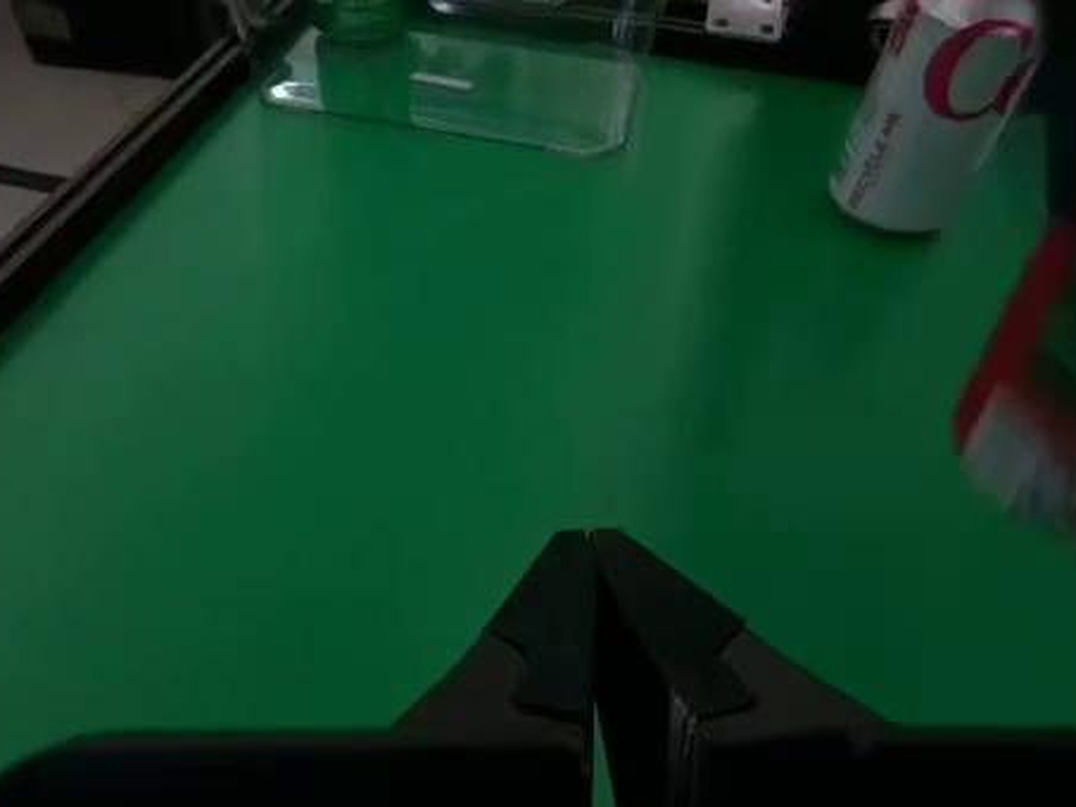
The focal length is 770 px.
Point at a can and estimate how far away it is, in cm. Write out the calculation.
Position in the image: (960, 55)
Edges: (873, 78), (999, 133)
Span in pixels = sqrt((999 - 873)^2 + (133 - 78)^2) = 137 px
Actual span ≈ 6.4 cm
Distance from the camera = focal length * actual span / span in pixels = 770 * 6.4 / 137 = 36.0 cm
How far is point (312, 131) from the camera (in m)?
0.456
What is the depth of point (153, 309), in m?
0.354
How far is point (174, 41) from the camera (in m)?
2.133
